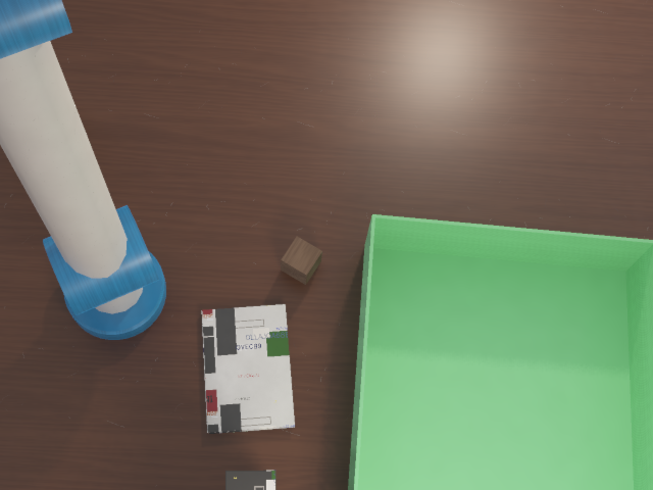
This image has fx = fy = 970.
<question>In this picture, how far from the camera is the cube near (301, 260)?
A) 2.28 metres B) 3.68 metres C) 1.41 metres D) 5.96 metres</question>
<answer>C</answer>
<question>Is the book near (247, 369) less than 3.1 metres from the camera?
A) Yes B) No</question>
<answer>A</answer>
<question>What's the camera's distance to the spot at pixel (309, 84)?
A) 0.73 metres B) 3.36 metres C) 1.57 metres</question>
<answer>C</answer>
